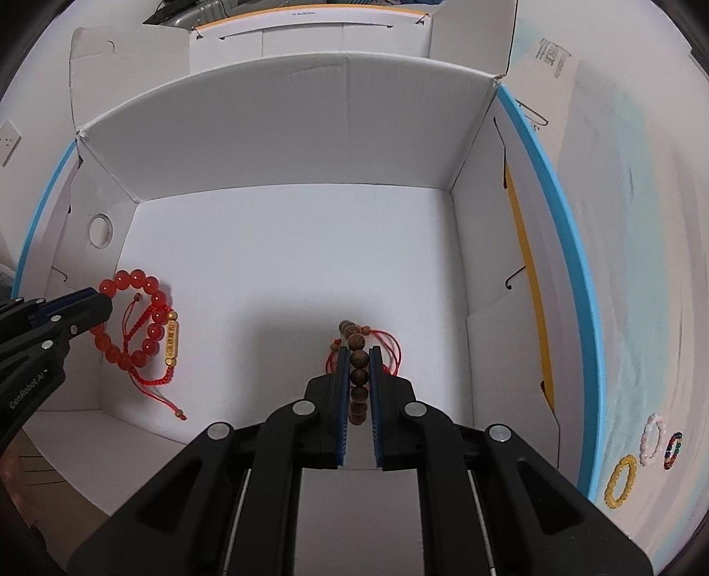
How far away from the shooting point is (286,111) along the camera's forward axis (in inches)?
5.87

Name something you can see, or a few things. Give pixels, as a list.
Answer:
- red bracelet (133, 319)
- brown wooden bead bracelet (358, 359)
- yellow bead bracelet (621, 481)

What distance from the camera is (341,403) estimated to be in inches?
3.17

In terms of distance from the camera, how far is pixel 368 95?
5.50 inches

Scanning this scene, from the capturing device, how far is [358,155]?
0.191 m

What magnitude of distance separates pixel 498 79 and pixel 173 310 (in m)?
0.284

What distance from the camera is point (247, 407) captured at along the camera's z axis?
0.541 ft

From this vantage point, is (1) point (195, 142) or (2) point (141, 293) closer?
(1) point (195, 142)

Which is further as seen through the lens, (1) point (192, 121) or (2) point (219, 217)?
(2) point (219, 217)

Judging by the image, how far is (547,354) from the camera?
0.312 feet

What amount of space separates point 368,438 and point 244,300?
0.131 meters

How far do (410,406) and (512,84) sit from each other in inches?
21.18

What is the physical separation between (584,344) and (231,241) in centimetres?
23.5

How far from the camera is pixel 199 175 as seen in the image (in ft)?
0.645

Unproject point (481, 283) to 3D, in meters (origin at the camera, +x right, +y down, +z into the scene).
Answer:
(0.079, -0.004, 0.169)

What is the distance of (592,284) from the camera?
7.6 centimetres

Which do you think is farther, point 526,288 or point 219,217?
point 219,217

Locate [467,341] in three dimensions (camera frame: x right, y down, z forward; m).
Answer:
(0.075, 0.038, 0.184)
